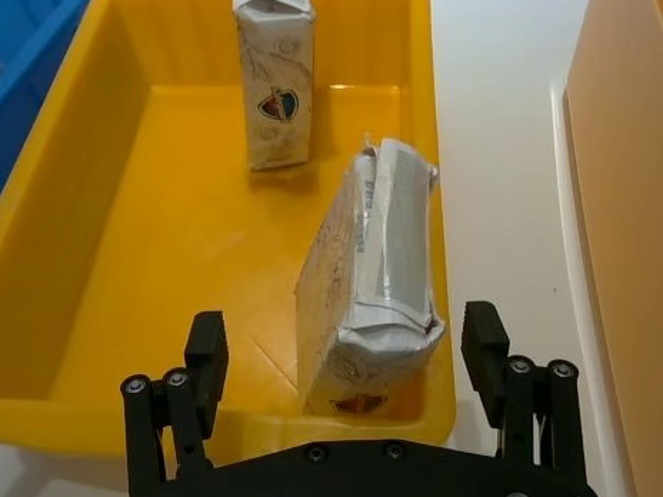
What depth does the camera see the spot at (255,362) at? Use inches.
10.5 inches.

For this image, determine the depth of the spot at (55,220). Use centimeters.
25.9 centimeters.

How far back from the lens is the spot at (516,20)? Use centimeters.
38.7 centimeters.

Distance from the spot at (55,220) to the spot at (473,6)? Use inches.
12.2 inches.

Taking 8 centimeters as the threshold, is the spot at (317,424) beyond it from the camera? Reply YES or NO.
YES.

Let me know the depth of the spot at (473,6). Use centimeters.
39.4 centimeters.

